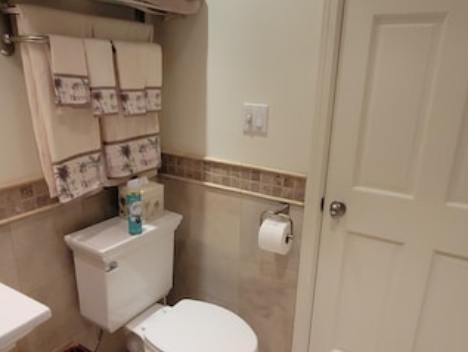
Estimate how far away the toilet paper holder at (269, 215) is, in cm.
158.2
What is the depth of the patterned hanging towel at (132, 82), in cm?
144.9
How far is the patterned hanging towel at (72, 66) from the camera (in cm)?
123.6
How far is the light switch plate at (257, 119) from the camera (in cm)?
154.2
